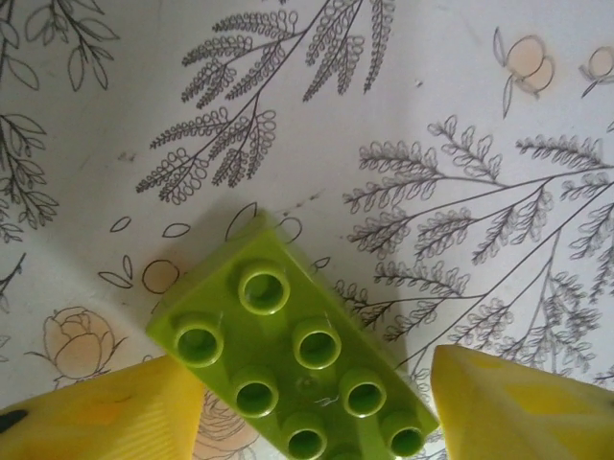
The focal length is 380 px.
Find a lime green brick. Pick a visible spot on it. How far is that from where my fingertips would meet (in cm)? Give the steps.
Where the fingertips would meet: pixel (317, 367), depth ≈ 9.4 cm
Lime green brick: pixel (261, 330), depth ≈ 7.3 cm
Ahead = object depth - fingertip depth = 7.3 - 9.4 = -2.1 cm
Right of the fingertips ≈ -1.1 cm
Down from the fingertips ≈ -1.5 cm
Total distance = √(ahead² + right² + down²) = √((-2.1)² + (-1.1)² + (-1.5)²) = 2.8 cm
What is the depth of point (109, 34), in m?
0.074
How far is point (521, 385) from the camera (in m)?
0.071
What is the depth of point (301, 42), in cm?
7.9
